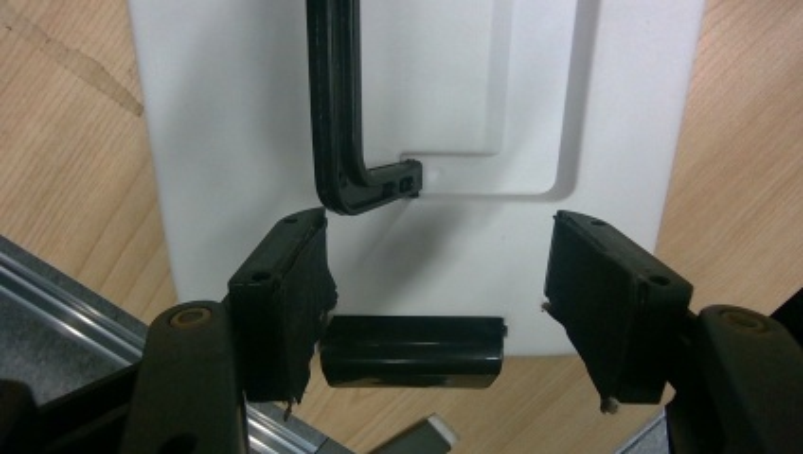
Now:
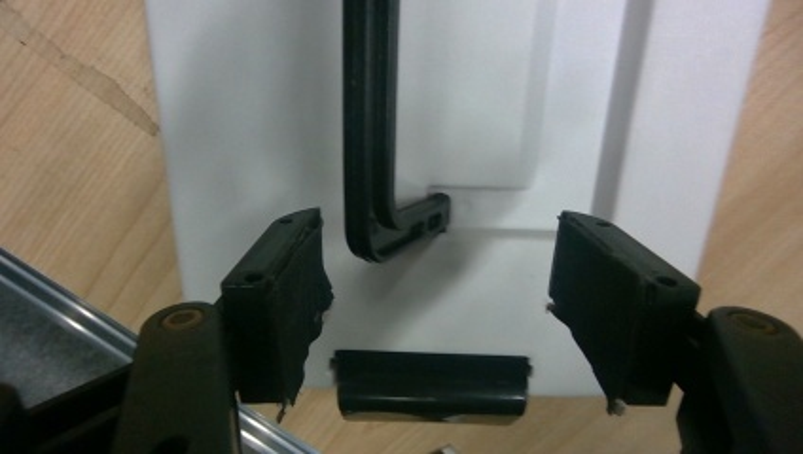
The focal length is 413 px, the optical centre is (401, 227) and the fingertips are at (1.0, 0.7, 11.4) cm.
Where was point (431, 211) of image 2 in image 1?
[403, 174]
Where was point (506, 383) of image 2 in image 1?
[484, 343]
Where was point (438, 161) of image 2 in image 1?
[408, 129]
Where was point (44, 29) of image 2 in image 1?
[30, 14]
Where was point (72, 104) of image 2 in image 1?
[59, 87]
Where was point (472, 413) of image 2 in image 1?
[453, 373]
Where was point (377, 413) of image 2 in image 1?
[362, 377]
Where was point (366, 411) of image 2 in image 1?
[351, 376]
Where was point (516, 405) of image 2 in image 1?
[493, 366]
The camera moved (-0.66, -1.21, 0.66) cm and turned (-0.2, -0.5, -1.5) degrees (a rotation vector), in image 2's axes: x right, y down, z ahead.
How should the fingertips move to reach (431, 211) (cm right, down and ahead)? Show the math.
Same point in image 1: (403, 174)
Lens distortion: small
With the camera's turn undone = (403, 174) rotated by (0.2, 0.5, 1.5) degrees = (408, 173)
Parallax in y = 173 - 211 = -38 px
Pixels from centre = 173 - 227 = -54 px
Depth = (focal length * move down - pixels from centre * move ahead) / parallax = (413 * (-1.21) - (-54) * 0.66) / (-38) = (-499.73 - (-35.64)) / (-38) = -464.09 / (-38) = 12.2 cm
Right of the camera = (x - centre x) * depth / focal length = (431 - 401) * 12.2 / 413 = 0.9 cm
Down from the camera = (y - centre y) * depth / focal length = (211 - 227) * 12.2 / 413 = -0.5 cm
Offset = (right, down, depth) - fingertips = (0.9, -0.5, 12.2) - (1.0, 0.7, 11.4) = (-0.1, -1.2, 0.8) cm
Would closing now pinch that exact spot? maybe
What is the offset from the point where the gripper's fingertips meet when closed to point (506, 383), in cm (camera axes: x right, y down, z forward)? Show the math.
Same point in image 1: (484, 343)
Lens distortion: small
With the camera's turn undone = (484, 343) rotated by (0.2, 0.5, 1.5) degrees = (485, 344)
Parallax in y = 344 - 383 = -39 px
Pixels from centre = 344 - 227 = 117 px
Depth = (focal length * move down - pixels from centre * move ahead) / parallax = (413 * (-1.21) - 117 * 0.66) / (-39) = (-499.73 - 77.22) / (-39) = -576.95 / (-39) = 14.8 cm
Right of the camera = (x - centre x) * depth / focal length = (506 - 401) * 14.8 / 413 = 3.8 cm
Down from the camera = (y - centre y) * depth / focal length = (383 - 227) * 14.8 / 413 = 5.6 cm
Offset = (right, down, depth) - fingertips = (3.8, 5.6, 14.8) - (1.0, 0.7, 11.4) = (2.8, 4.9, 3.4) cm
Would closing now pinch that exact spot? no
